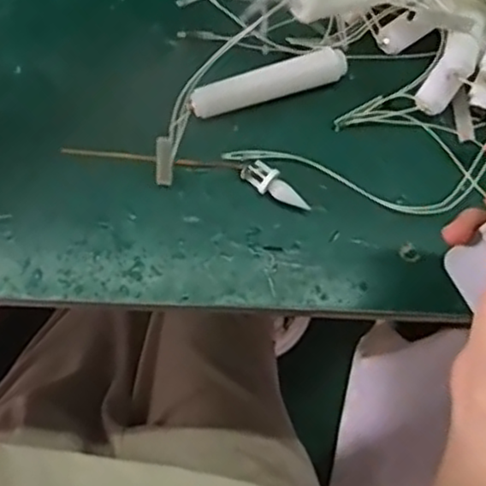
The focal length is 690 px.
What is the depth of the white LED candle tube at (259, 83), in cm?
39.0
